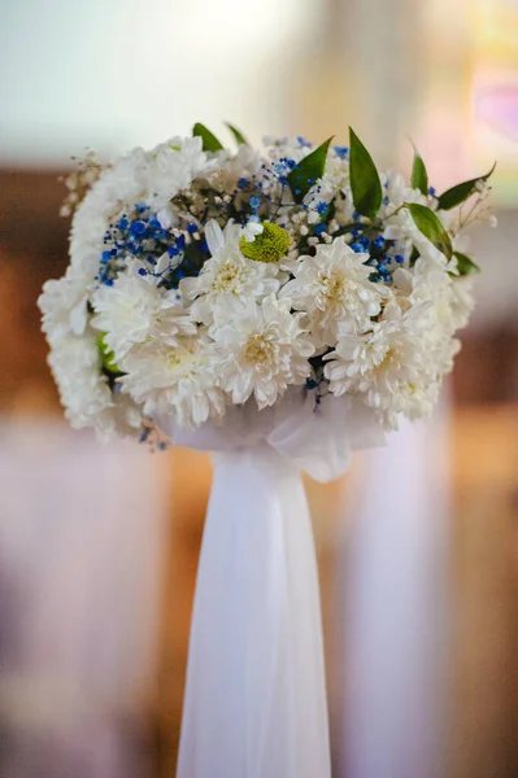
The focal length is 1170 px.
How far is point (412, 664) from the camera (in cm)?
110.5
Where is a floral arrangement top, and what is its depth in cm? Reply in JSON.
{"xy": [257, 284], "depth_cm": 72.5}
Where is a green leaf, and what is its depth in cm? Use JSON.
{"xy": [364, 179], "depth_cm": 76.1}
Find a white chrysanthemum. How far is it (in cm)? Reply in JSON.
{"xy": [387, 365], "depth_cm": 73.2}
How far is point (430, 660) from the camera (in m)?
1.107
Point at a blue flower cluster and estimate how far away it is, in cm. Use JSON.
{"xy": [140, 245], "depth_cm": 76.7}
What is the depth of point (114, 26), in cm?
107.1
